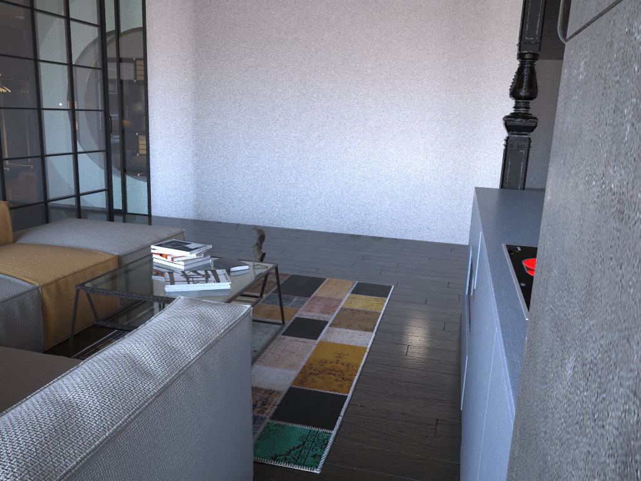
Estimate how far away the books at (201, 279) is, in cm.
274.4
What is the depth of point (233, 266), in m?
3.050
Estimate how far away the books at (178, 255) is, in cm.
310.1
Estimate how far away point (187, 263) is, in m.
3.106
